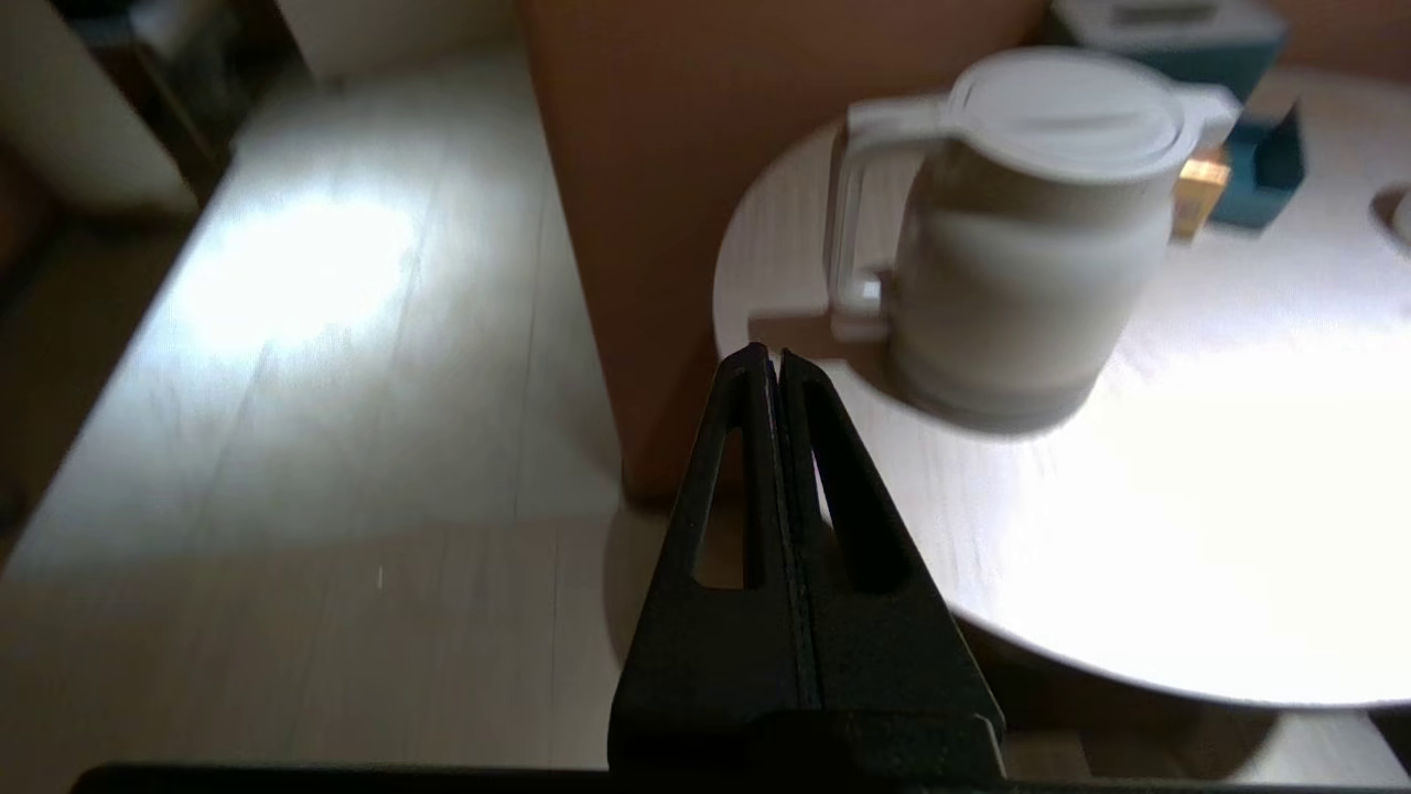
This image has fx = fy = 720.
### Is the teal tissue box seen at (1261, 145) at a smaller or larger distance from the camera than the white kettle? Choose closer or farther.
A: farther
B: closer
A

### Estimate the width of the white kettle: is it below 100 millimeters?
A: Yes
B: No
B

